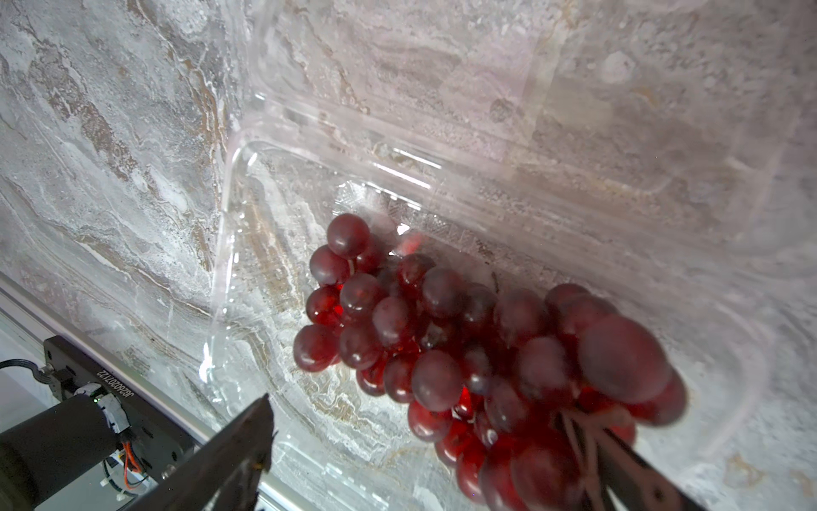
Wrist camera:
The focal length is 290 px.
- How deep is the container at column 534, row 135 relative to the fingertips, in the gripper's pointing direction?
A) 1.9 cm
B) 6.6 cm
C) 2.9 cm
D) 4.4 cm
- B)
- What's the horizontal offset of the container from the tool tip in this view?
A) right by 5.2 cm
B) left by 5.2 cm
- A)
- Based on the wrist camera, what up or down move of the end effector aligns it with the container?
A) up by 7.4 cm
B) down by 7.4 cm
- A)
